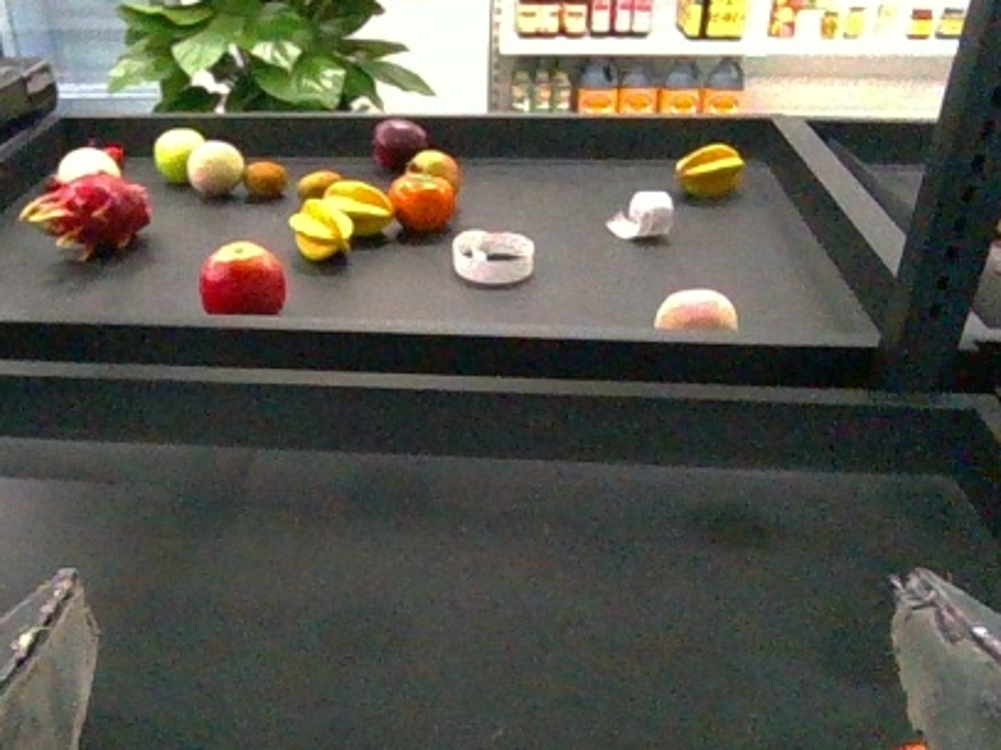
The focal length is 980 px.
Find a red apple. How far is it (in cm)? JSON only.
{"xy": [239, 276], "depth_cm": 107.2}
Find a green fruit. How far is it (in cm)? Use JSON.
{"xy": [175, 143], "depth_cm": 147.8}
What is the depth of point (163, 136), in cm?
151.4
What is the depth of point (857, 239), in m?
1.132
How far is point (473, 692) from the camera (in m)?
0.642
